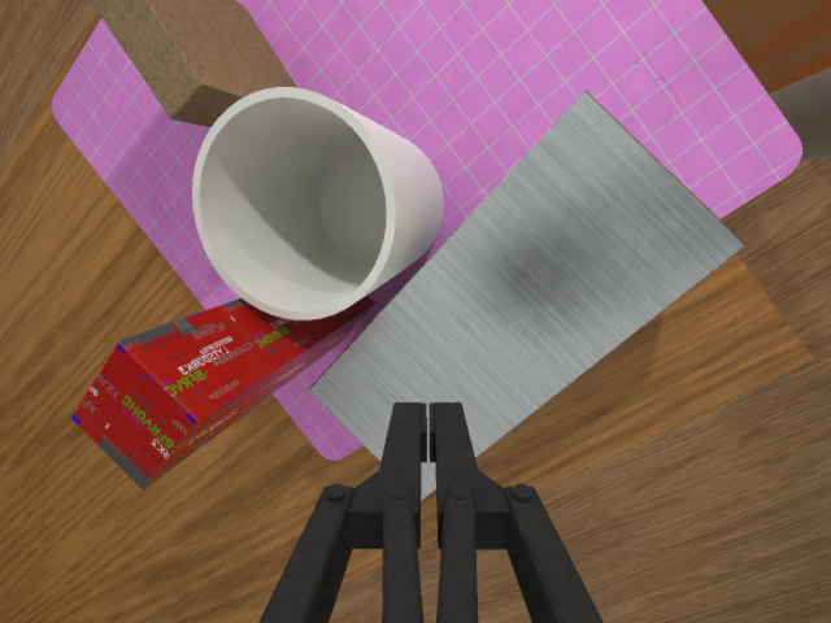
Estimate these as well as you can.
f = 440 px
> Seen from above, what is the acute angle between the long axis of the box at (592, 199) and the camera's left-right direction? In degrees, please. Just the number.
48
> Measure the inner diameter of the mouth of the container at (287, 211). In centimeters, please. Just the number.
10.9
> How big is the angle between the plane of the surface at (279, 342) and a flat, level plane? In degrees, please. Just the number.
90
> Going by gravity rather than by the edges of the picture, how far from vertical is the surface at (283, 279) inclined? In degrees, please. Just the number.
2
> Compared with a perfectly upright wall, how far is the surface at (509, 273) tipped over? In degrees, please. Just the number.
90
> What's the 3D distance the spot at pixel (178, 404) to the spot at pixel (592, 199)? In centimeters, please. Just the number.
21.5
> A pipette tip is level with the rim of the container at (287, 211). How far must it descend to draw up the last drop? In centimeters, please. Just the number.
13.4
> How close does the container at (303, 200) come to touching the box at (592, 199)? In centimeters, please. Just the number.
1.0
